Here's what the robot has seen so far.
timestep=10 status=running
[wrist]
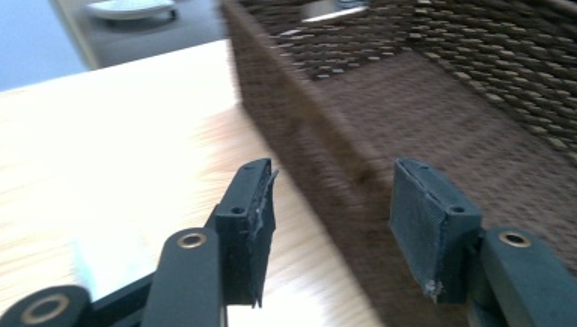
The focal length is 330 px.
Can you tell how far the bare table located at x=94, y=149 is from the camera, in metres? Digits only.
0.324
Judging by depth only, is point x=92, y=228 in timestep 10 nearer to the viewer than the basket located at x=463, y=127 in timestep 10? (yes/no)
yes
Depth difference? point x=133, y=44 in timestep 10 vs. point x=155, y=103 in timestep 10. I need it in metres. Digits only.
1.248
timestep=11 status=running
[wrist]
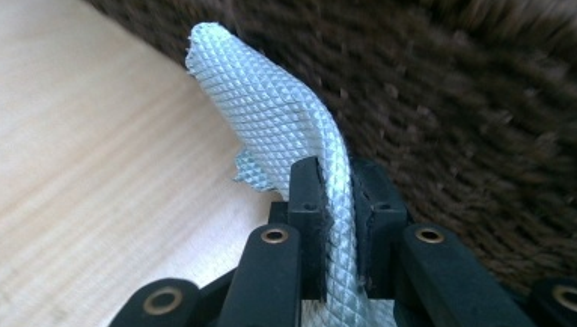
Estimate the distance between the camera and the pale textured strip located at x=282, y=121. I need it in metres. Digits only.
0.113
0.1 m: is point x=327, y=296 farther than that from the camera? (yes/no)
no
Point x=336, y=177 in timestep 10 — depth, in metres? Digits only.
0.203
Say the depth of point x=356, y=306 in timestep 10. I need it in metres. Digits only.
0.219
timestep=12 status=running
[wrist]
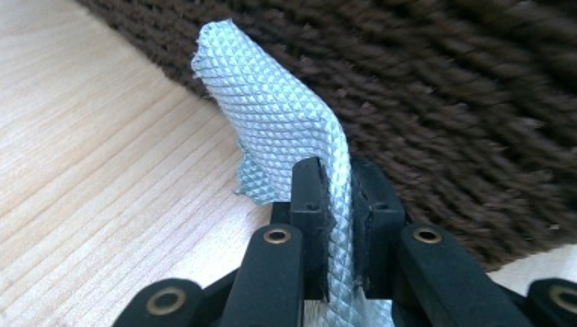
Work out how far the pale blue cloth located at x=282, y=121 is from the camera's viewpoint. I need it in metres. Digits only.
0.104
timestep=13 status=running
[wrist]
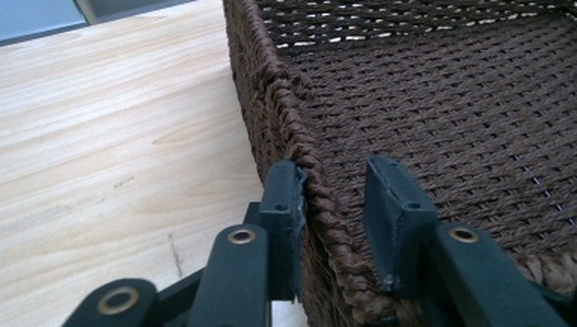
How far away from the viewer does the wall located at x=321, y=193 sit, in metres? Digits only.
0.095
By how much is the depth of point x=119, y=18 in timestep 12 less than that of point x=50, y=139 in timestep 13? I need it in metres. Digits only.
0.067
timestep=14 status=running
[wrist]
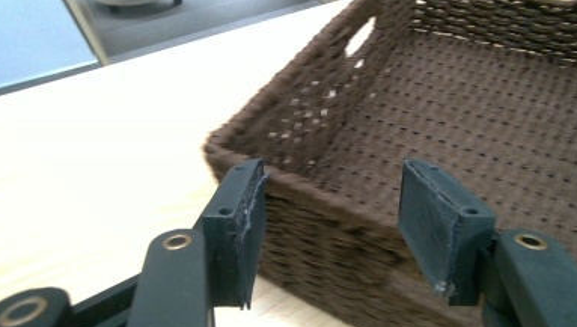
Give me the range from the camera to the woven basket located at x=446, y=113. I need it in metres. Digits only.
0.317
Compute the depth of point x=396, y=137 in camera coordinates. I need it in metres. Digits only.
0.300
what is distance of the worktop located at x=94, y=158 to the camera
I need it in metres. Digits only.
0.308
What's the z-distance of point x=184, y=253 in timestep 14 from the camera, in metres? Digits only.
0.065
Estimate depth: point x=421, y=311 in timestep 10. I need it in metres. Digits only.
0.165
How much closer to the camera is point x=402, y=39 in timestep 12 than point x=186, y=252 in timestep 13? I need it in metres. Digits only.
0.112
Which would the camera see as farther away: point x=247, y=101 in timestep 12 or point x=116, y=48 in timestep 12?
point x=116, y=48 in timestep 12
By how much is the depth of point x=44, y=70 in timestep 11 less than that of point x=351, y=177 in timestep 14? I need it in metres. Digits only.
0.071
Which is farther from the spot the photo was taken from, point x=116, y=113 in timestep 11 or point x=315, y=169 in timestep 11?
point x=116, y=113 in timestep 11
